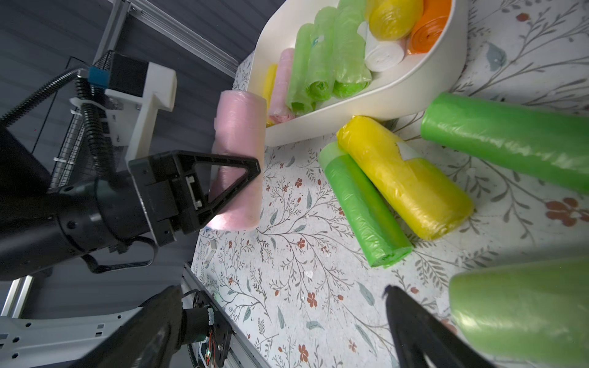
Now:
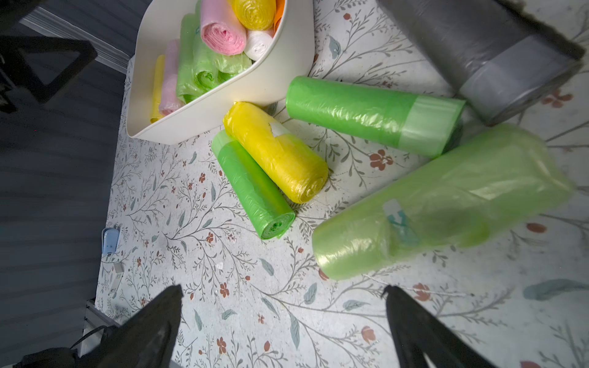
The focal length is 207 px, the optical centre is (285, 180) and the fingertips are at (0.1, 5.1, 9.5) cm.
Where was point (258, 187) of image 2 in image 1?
[372, 210]
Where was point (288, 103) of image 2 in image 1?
[425, 123]
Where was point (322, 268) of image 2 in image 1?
[463, 331]
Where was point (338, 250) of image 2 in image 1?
[500, 321]
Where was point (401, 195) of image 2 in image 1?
out of view
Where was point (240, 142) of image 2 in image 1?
[353, 158]
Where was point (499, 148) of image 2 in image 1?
out of view
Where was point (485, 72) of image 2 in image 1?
out of view
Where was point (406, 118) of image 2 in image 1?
out of view
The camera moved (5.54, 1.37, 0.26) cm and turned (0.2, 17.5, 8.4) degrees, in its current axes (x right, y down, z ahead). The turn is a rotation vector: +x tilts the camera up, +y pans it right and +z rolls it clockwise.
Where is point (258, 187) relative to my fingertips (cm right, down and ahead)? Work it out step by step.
Same point in image 1: (372, 210)
Lens distortion: small
Corrected for the turn = (372, 210) rotated by (-0.2, -17.5, -8.4) degrees = (308, 201)
Disparity in x = 308 - 258 = 50 px
Pixels from centre = 308 - 285 = 23 px
Depth = (focal length · move right - pixels from centre · move ahead) / disparity = (207 · 5.54 - 23 · 0.26) / 50 = (1146.78 - 5.98) / 50 = 1140.8 / 50 = 22.8 cm
Right of the camera = (x - centre x) · depth / focal length = (258 - 285) · 22.8 / 207 = -3.0 cm
Down from the camera = (y - centre y) · depth / focal length = (187 - 180) · 22.8 / 207 = 0.8 cm
From the fingertips = (right, down, depth) - fingertips = (-3.0, 0.8, 22.8) - (0.1, 5.1, 9.5) = (-3.1, -4.3, 13.3) cm
If I closed now, would that point be between the fingertips? no
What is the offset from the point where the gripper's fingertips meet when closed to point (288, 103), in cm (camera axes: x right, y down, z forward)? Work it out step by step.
Same point in image 1: (425, 123)
Lens distortion: small
Corrected for the turn = (425, 123) rotated by (-0.2, -17.5, -8.4) degrees = (339, 118)
Disparity in x = 339 - 288 = 51 px
Pixels from centre = 339 - 285 = 54 px
Depth = (focal length · move right - pixels from centre · move ahead) / disparity = (207 · 5.54 - 54 · 0.26) / 51 = (1146.78 - 14.04) / 51 = 1132.74 / 51 = 22.2 cm
Right of the camera ≈ 0.4 cm
Down from the camera ≈ -7.7 cm
From the fingertips = (right, down, depth) - fingertips = (0.4, -7.7, 22.2) - (0.1, 5.1, 9.5) = (0.3, -12.8, 12.7) cm
If I closed now, would that point be between the fingertips? no
